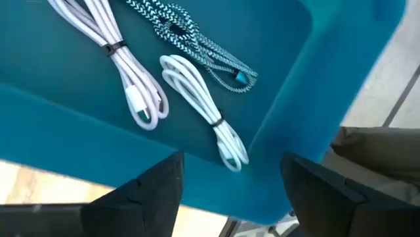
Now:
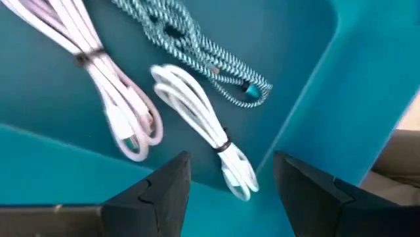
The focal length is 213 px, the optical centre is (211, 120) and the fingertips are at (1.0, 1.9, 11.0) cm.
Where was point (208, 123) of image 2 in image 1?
[205, 103]
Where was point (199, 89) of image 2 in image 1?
[197, 74]
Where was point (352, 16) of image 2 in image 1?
[324, 16]
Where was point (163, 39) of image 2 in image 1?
[169, 34]
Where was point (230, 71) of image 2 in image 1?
[222, 60]
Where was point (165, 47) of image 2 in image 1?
[171, 40]
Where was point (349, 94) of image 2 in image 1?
[321, 80]
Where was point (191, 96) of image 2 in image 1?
[191, 79]
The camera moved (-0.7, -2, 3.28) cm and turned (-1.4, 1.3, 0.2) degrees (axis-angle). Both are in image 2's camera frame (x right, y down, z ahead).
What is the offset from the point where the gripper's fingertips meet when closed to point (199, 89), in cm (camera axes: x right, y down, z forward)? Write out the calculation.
In image 1: (197, 74)
Lens distortion: small
With the camera's turn undone = (197, 74) rotated by (1.4, -1.3, -0.2) degrees = (192, 68)
Parallax in y = 68 − 89 = -21 px
Pixels from centre = 68 − 120 = -52 px
Depth = (focal length × move down − pixels from centre × move ahead) / parallax = (213 × (-2) − (-52) × 3.28) / (-21) = (-426 − (-170.56)) / (-21) = -255.44 / (-21) = 12.2 cm
Right of the camera = (x − centre x) × depth / focal length = (199 − 211) × 12.2 / 213 = -0.7 cm
Down from the camera = (y − centre y) × depth / focal length = (89 − 120) × 12.2 / 213 = -1.8 cm
From the fingertips = (right, down, depth) − fingertips = (-0.7, -1.8, 12.2) − (1.0, 1.9, 11.0) = (-1.7, -3.7, 1.2) cm
Between the fingers? no
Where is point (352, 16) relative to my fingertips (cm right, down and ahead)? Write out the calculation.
In image 1: (324, 16)
Lens distortion: small
With the camera's turn undone = (324, 16) rotated by (1.4, -1.3, -0.2) degrees = (319, 10)
Parallax in x = 319 − 352 = -33 px
Pixels from centre = 319 − 211 = 108 px
Depth = (focal length × move right − pixels from centre × move ahead) / parallax = (213 × (-0.7) − 108 × 3.28) / (-33) = (-149.1 − 354.24) / (-33) = -503.34 / (-33) = 15.3 cm
Right of the camera ≈ 10.3 cm
Down from the camera ≈ -7.5 cm
From the fingertips = (right, down, depth) − fingertips = (10.3, -7.5, 15.3) − (1.0, 1.9, 11.0) = (9.3, -9.4, 4.3) cm
Between the fingers? no
